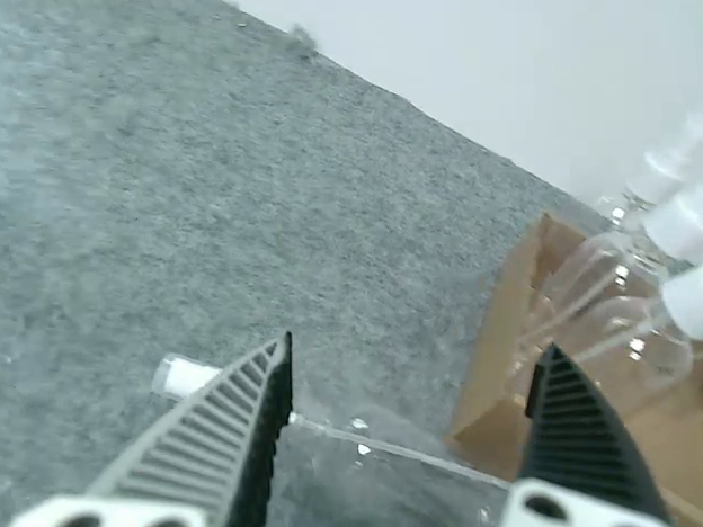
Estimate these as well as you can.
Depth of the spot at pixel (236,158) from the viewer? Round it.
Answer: 0.27 metres
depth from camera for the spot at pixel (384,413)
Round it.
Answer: 0.21 metres
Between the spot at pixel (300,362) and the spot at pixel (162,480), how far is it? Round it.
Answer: 0.14 metres
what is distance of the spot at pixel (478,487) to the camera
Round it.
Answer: 0.21 metres
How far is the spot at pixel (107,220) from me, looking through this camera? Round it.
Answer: 0.23 metres
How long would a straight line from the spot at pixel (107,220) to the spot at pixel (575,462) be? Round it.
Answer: 0.21 metres
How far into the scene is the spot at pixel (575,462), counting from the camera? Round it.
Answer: 0.08 metres
